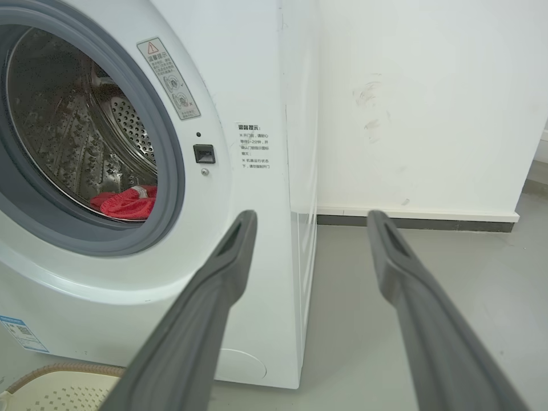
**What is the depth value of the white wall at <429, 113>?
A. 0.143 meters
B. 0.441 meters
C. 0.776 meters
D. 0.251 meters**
C

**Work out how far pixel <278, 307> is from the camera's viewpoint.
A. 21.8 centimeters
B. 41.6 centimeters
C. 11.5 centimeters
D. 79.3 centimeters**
B

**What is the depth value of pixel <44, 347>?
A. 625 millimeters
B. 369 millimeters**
A

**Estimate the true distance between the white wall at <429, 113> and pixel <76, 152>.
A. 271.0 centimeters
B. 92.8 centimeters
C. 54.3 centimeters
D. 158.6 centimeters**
B

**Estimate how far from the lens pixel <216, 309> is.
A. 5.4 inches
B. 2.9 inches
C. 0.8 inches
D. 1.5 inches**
B

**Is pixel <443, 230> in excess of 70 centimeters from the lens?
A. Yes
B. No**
A

